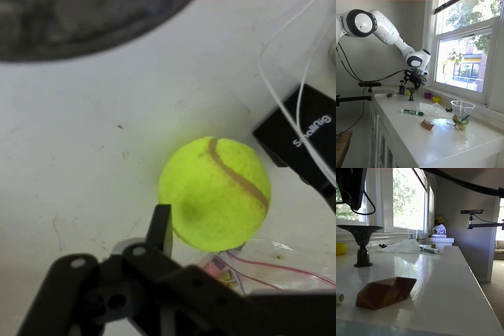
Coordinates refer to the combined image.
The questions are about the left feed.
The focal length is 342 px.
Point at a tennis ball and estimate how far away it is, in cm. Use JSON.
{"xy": [214, 194], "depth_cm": 16.5}
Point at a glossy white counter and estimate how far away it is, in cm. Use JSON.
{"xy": [64, 121], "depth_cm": 15.7}
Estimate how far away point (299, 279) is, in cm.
24.1
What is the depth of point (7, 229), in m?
0.18
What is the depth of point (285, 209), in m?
0.30
